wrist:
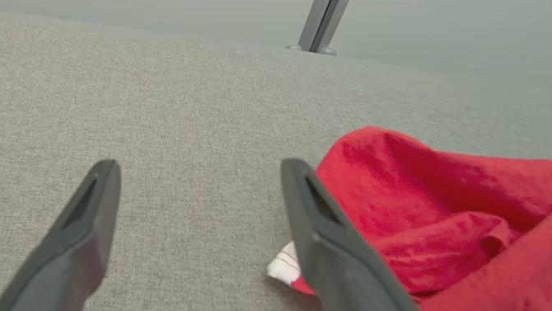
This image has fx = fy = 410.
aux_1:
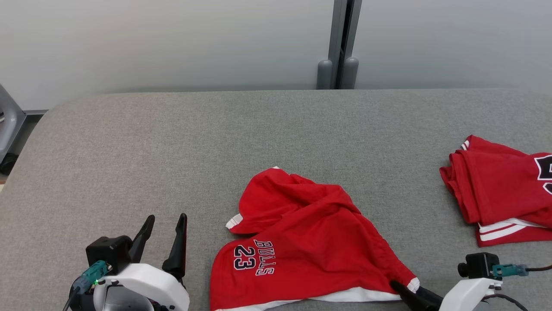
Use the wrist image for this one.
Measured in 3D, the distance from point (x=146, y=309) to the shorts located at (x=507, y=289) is 15.3 cm.
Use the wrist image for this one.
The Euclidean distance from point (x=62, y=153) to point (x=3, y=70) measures 11.0 cm.
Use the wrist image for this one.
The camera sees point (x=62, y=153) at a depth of 23.6 cm.
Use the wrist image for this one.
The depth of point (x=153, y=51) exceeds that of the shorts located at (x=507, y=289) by 18.6 cm.
